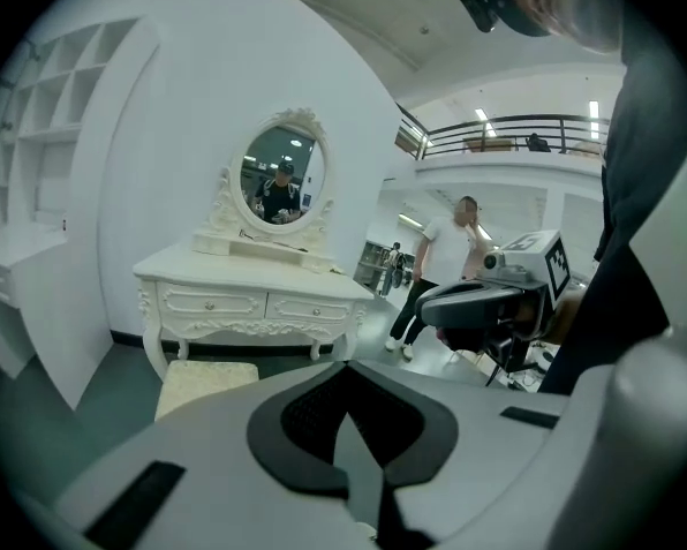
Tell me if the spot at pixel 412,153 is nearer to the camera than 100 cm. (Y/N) N
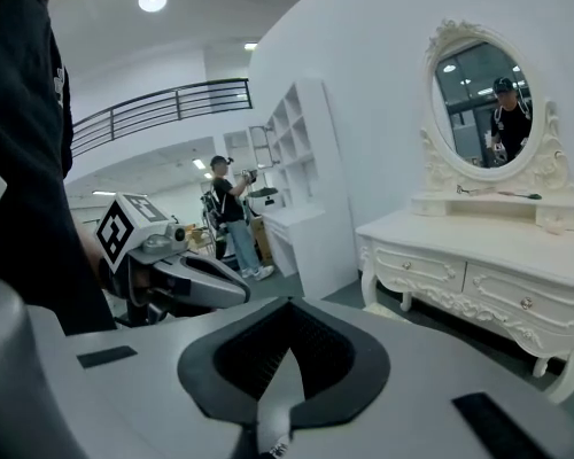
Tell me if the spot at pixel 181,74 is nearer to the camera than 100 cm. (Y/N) N
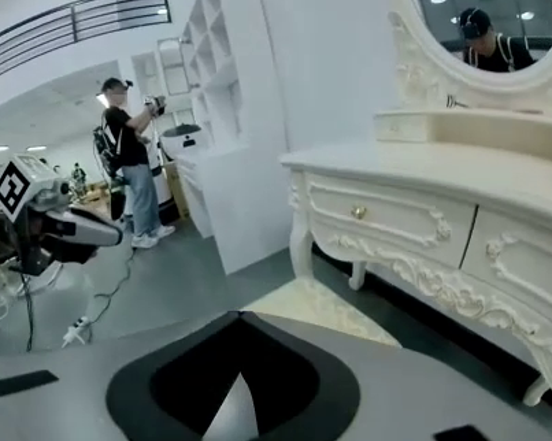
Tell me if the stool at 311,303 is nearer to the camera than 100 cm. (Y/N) Y
